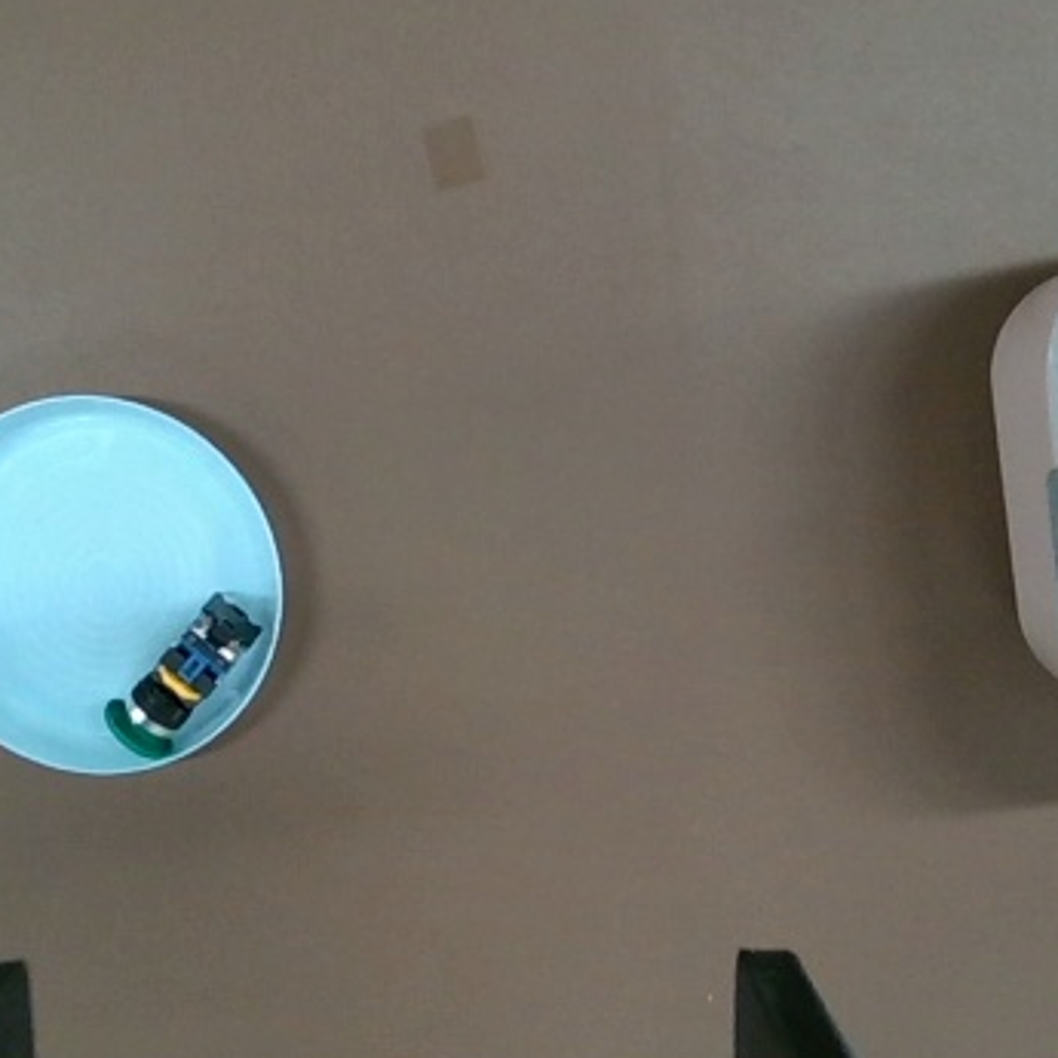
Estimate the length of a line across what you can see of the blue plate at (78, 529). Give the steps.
Physical span ≈ 18.4 cm
Opposite edges: (93, 397), (93, 771)
Apparent span = 771 - 397 = 374 px
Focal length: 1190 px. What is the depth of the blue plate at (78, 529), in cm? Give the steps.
Depth = focal length × physical span / apparent span = 1190 × 18.4 / 374 = 58.5 cm
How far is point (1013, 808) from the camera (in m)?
0.58
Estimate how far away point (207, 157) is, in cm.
55.6
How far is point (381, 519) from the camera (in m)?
0.58
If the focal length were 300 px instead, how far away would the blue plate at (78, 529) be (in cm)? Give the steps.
Depth = focal length × physical span / apparent span = 300 × 18.4 / 374 = 14.8 cm
